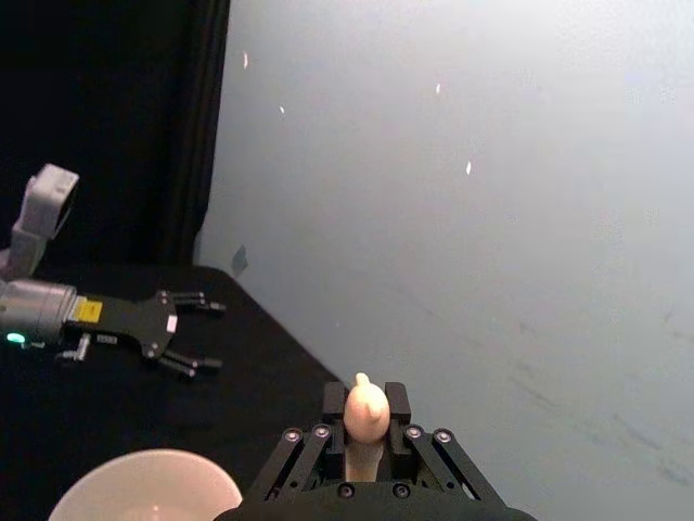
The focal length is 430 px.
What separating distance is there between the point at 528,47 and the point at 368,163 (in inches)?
10.00

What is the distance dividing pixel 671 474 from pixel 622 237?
203mm

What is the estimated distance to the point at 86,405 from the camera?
1.606 ft

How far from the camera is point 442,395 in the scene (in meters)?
0.527

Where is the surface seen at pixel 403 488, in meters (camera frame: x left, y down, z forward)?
(-0.014, 0.053, 0.099)

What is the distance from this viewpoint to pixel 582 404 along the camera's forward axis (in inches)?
15.96

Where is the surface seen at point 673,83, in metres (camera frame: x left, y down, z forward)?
(-0.272, -0.147, 0.350)

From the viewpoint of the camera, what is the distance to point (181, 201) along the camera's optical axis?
100.6cm

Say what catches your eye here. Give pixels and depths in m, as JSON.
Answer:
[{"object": "cup", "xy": [142, 478], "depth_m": 0.350}]

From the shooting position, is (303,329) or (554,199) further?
(303,329)

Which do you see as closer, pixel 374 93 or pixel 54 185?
pixel 54 185

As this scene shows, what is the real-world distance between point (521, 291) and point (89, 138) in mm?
873

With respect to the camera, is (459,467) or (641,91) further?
(641,91)

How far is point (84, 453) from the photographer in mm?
427

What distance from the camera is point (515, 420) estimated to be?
45.6 centimetres

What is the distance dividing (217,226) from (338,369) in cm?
50.3

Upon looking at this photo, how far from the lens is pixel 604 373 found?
1.285 ft

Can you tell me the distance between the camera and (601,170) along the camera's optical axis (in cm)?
39.1
